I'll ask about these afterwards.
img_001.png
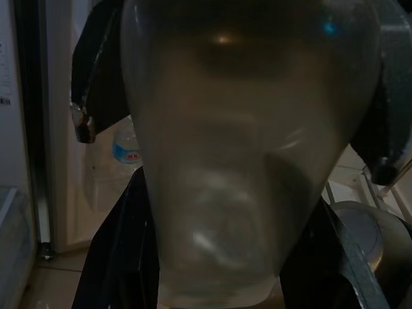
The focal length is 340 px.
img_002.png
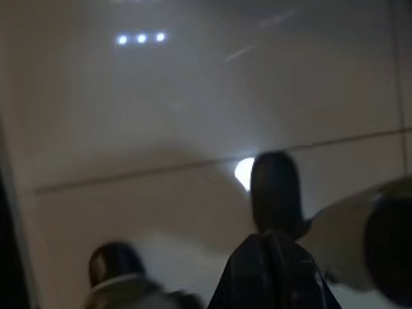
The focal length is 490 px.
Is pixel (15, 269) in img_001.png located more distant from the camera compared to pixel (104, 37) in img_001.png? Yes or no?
yes

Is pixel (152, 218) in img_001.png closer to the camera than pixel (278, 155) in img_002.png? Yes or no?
yes

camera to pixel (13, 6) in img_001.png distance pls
approx. 41.5 cm

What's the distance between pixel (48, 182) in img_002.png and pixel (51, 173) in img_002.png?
approx. 1.1 cm

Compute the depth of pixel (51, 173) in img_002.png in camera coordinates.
approx. 56.0 cm

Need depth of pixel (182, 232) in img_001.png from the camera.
approx. 7.3 cm

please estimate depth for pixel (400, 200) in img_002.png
approx. 31.5 cm

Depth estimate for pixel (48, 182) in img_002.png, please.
approx. 55.8 cm

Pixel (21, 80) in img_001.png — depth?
approx. 48.5 cm

